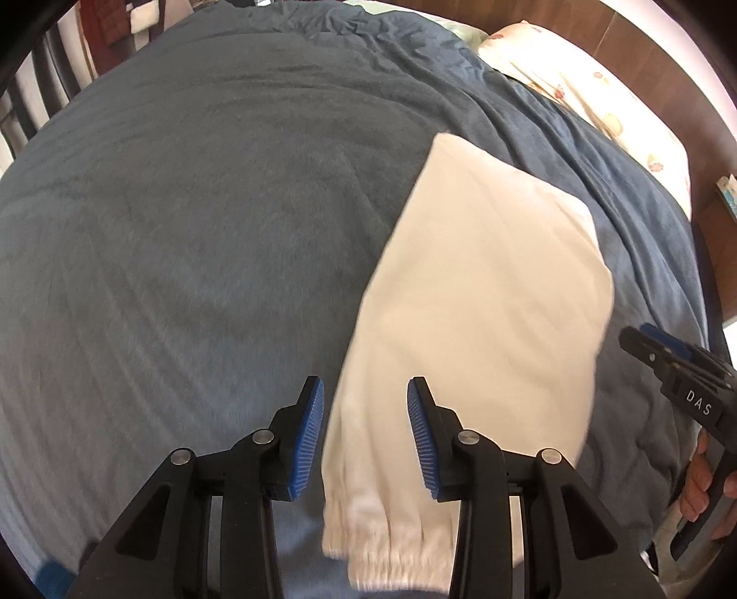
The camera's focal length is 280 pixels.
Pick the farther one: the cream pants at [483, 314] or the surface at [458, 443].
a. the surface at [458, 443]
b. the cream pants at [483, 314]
b.
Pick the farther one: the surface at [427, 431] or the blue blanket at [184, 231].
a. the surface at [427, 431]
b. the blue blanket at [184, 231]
b.
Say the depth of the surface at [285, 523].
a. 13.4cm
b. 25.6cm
a.
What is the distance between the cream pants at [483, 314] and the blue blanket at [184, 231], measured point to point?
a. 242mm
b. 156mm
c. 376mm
a.
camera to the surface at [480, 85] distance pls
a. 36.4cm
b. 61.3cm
a.
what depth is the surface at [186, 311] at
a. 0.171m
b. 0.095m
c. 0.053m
a.
